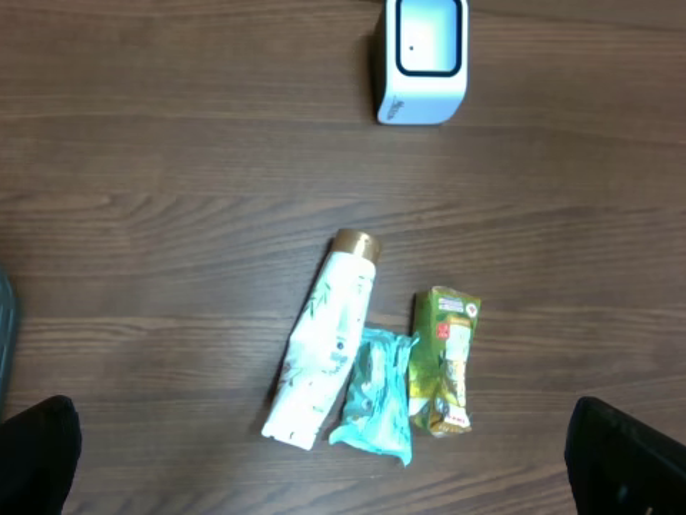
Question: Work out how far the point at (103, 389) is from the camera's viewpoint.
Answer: 16 in.

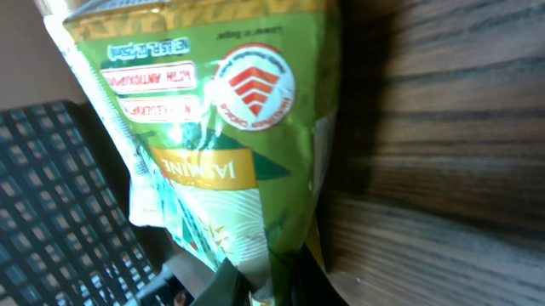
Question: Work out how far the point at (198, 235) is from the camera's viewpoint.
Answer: 6 in.

